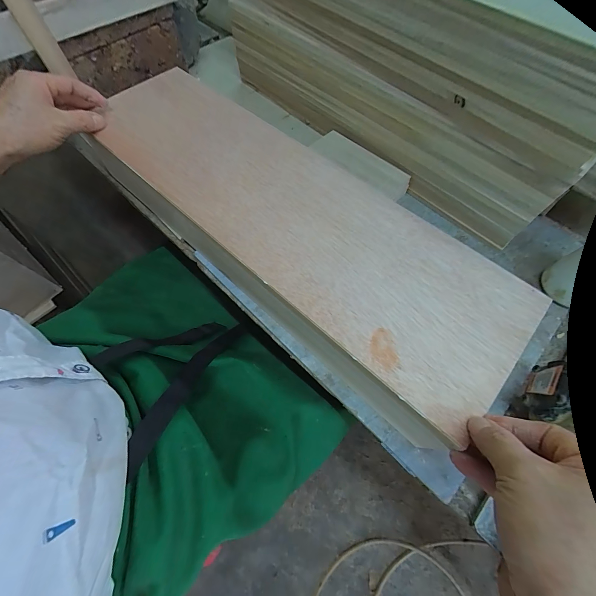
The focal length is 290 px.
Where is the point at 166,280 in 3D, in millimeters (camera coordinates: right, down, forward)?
(-225, -31, 487)

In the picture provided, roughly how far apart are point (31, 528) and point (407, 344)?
10.04 inches

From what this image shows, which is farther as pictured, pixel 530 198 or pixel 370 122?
pixel 370 122

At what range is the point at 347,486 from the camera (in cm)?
82.7

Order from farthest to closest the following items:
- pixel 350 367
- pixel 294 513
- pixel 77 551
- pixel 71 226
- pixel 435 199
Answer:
1. pixel 71 226
2. pixel 294 513
3. pixel 435 199
4. pixel 350 367
5. pixel 77 551

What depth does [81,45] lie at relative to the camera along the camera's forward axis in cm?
40.3

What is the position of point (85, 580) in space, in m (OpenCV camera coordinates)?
(-0.108, 0.143, 0.144)

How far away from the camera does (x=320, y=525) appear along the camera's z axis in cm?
78.6

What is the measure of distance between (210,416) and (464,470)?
0.896 feet

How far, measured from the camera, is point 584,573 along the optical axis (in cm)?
11.7

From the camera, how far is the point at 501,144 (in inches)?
12.10

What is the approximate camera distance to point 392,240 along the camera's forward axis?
284 mm

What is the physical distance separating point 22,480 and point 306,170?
1.107ft

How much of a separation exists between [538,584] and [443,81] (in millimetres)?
399

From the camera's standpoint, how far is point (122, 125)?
0.361 m

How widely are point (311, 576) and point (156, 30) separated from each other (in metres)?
1.224

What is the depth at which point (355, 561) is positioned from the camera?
0.755 metres

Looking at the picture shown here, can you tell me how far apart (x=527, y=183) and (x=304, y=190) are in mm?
247

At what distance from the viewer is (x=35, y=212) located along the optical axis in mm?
1248

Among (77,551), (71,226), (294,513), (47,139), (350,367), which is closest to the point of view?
(77,551)

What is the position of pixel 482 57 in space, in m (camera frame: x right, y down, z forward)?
(0.169, -0.221, 0.261)

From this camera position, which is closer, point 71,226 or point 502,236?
point 502,236
